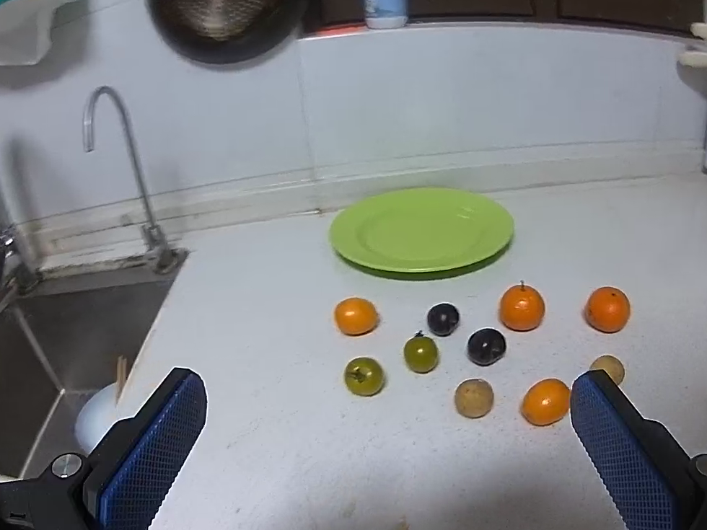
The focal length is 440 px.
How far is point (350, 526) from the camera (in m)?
0.223
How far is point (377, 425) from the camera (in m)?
0.294
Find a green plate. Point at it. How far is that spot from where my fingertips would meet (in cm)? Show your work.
Where the fingertips would meet: at (387, 361), depth ≈ 13.1 cm
Green plate: at (427, 230), depth ≈ 54.7 cm
Forward = object depth − fingertip depth = 54.7 − 13.1 = 41.6 cm
Right of the fingertips ≈ 4.9 cm
Down from the fingertips ≈ -5.5 cm
Distance = √(forward² + right² + down²) = √(41.6² + 4.9² + (-5.5)²) = 42.2 cm
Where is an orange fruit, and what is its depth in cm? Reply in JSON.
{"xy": [607, 308], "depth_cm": 34.3}
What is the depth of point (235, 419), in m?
0.303
